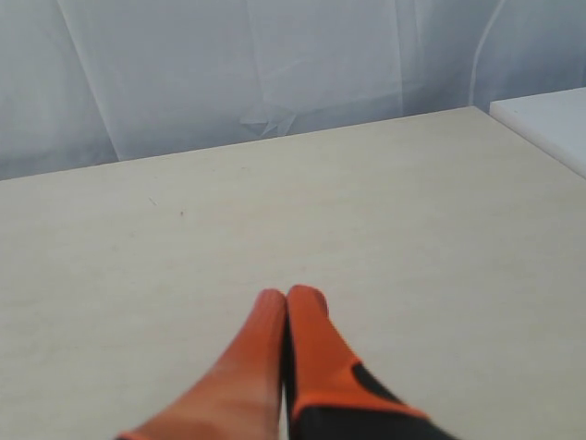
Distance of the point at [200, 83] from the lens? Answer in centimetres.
approximately 67.2 centimetres
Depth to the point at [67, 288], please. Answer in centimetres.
approximately 44.2 centimetres
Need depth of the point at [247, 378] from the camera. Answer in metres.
approximately 0.077 metres
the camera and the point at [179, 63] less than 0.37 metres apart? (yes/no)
no
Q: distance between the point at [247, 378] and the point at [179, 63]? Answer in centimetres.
approximately 64.9 centimetres
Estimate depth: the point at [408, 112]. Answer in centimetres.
approximately 72.9 centimetres
